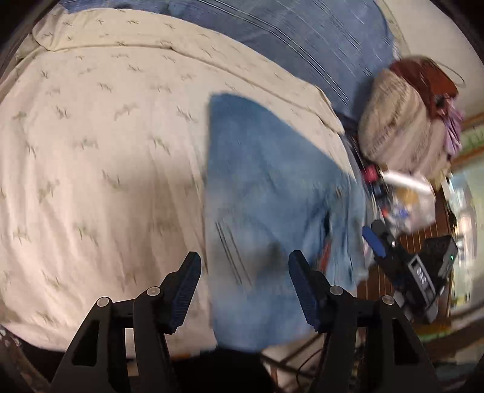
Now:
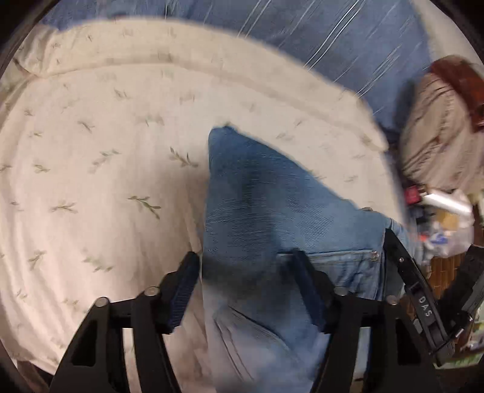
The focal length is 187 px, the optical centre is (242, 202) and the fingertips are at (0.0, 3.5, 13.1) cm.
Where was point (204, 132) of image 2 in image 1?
[201, 101]
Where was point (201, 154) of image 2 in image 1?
[200, 116]
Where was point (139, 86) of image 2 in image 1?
[149, 63]
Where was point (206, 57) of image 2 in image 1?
[199, 48]
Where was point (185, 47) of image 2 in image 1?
[182, 38]
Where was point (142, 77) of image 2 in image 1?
[151, 58]
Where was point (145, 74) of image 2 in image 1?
[153, 56]
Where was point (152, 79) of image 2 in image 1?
[159, 60]
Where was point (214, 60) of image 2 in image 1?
[205, 51]
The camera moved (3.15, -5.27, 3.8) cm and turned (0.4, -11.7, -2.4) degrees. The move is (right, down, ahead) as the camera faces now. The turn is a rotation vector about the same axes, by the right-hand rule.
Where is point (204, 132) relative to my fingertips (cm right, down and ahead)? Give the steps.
Same point in image 1: (201, 101)
Lens distortion: too large to triangulate
Depth by eye ≈ 15.8 cm
Right of the camera ≈ -3.5 cm
Down from the camera ≈ -6.3 cm
Offset = (right, down, depth) − fingertips = (-3.5, -6.3, 15.8) − (0.0, 3.5, 13.1) = (-3.5, -9.8, 2.7) cm
Between the fingers? no
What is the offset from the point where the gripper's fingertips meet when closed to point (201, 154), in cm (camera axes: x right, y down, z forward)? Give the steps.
Same point in image 1: (200, 116)
Lens distortion: small
With the camera's turn undone = (200, 116) rotated by (-0.4, 11.7, 2.4) degrees = (242, 119)
Disparity in x = 242 − 201 = 41 px
Pixels from centre = 242 − 242 = 0 px
Depth = (focal length × move right − pixels from centre × move ahead) ÷ disparity = (187 × 3.15 − 0 × 3.8) ÷ 41 = (589.05 − 0) ÷ 41 = 589.05 ÷ 41 = 14.4 cm
Right of the camera ≈ -3.3 cm
Down from the camera ≈ -3.8 cm
Offset = (right, down, depth) − fingertips = (-3.3, -3.8, 14.4) − (0.0, 3.5, 13.1) = (-3.3, -7.3, 1.3) cm
Between the fingers? no
